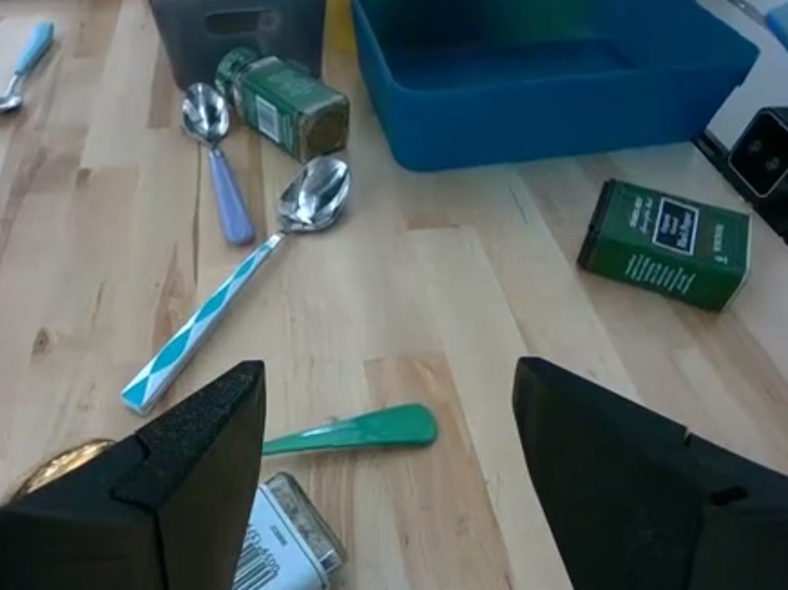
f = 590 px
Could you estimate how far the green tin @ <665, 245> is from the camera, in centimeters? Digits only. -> 31.4
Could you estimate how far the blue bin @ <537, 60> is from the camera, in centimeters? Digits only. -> 51.5
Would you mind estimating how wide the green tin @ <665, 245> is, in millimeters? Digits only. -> 56
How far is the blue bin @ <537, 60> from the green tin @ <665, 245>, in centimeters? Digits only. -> 26.7
